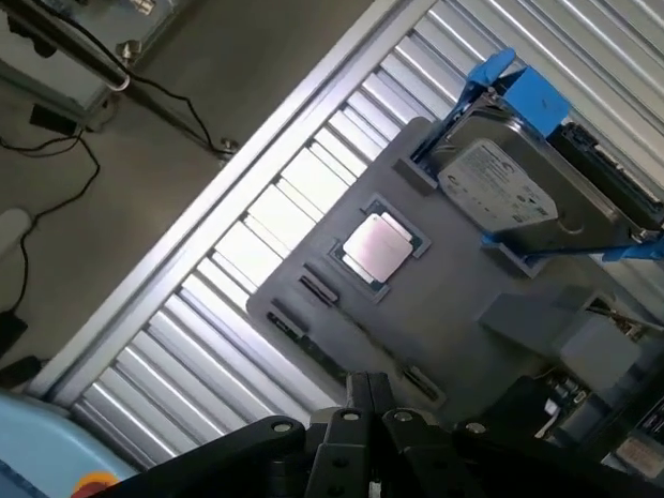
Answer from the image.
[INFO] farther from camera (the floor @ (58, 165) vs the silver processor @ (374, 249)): The floor.
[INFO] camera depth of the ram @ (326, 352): 33.1 centimeters.
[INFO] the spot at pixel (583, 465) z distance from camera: 8.3 centimeters.
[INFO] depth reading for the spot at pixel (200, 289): 34.3 centimeters.
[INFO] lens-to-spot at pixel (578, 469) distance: 8.2 centimeters.
